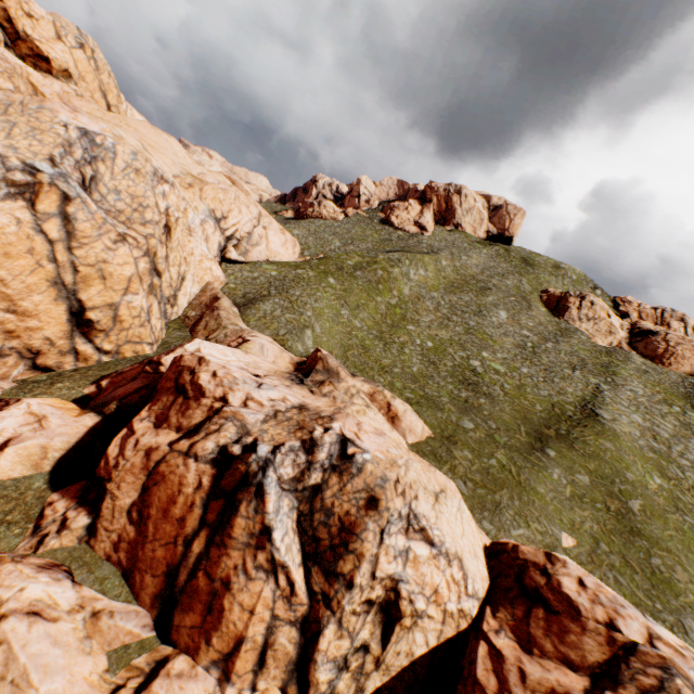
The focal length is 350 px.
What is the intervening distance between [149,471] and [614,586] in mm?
23734

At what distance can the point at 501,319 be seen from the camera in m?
53.0

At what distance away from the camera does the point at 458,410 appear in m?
31.2

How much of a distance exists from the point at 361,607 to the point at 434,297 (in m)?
46.1

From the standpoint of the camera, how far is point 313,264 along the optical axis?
156ft

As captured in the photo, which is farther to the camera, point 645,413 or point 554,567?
point 645,413

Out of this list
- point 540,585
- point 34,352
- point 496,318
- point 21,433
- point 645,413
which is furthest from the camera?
point 496,318

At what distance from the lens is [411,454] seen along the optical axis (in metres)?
16.2

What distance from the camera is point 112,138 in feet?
74.5

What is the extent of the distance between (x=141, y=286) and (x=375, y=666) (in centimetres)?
2543

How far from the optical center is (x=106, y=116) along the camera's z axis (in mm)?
33812

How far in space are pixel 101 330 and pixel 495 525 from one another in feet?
91.1

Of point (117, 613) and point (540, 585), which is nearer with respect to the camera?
point (117, 613)

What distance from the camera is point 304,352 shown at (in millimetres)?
31688

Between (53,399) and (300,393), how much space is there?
45.5ft

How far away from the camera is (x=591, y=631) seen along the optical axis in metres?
11.6

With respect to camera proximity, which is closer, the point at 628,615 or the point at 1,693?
the point at 1,693

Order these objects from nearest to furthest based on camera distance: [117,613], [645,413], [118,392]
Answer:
[117,613], [118,392], [645,413]

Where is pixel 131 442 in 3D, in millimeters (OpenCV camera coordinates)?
(-9280, 4138, 14961)

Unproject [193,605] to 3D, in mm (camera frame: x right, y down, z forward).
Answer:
(-5085, 8571, 11500)

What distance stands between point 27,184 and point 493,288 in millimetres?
61931

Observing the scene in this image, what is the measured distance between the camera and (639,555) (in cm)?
2044

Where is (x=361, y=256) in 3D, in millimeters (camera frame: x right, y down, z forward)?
(2254, -13944, 53438)
